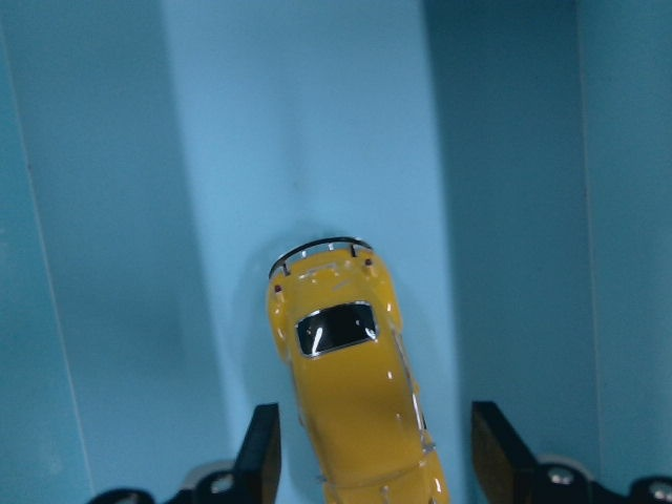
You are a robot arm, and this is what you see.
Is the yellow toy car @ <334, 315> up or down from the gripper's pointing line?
Move the gripper up.

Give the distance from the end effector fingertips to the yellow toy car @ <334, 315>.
3.9 cm, roughly.

